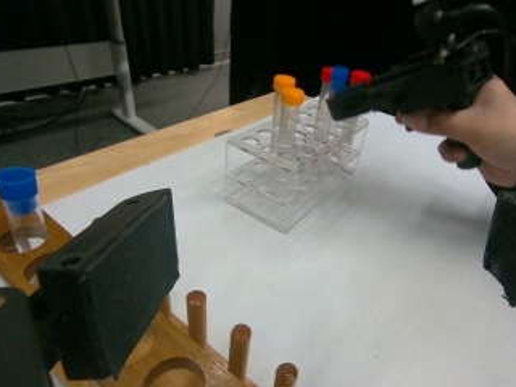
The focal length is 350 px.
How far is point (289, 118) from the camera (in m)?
0.324
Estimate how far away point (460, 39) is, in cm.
26.9
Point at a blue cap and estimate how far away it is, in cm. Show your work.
Position in the image: (15, 178)
Edge pixels: (12, 168), (19, 200)
Span in pixels = sqrt((19 - 12)^2 + (200 - 168)^2) = 33 px
True span ≈ 1.6 cm
Distance = focal length * true span / span in pixels = 350 * 1.6 / 33 = 17.0 cm
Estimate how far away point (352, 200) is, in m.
0.399
